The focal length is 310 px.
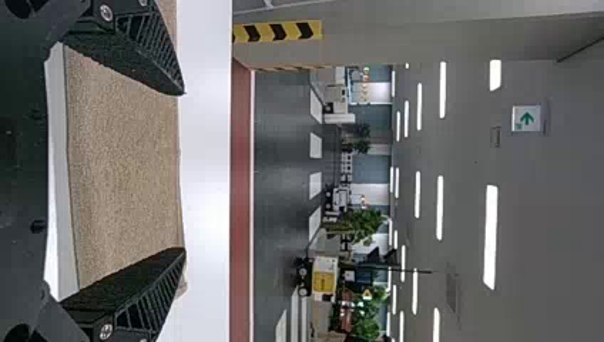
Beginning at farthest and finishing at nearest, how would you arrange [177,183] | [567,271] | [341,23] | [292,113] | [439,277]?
[439,277] → [292,113] → [567,271] → [341,23] → [177,183]

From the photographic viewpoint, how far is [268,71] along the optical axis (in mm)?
3790

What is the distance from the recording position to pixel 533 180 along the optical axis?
2913 millimetres

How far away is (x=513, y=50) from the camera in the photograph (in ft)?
7.761

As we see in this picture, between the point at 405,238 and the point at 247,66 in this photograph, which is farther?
the point at 405,238

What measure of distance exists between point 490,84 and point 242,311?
3.928 metres

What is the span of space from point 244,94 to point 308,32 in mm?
1040

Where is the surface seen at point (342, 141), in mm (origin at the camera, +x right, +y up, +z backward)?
(1205, 932, -10381)

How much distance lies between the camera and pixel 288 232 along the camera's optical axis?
15.967 ft

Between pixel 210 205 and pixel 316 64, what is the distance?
2.461m

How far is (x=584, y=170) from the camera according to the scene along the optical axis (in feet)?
7.400

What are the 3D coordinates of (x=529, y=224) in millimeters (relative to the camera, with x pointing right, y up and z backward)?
(2161, -532, -2976)

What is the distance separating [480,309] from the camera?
4.126 metres

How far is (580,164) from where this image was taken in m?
2.300

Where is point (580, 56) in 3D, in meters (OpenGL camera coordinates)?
(2.073, 0.858, -2.325)

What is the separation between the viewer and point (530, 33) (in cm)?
206.6

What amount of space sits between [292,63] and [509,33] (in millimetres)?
1650

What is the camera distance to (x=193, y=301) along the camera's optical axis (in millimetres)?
507

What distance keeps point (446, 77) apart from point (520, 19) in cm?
444.0

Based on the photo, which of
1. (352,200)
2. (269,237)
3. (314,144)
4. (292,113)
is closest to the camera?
(269,237)

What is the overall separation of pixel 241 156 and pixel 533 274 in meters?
2.966

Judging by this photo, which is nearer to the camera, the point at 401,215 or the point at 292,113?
the point at 292,113
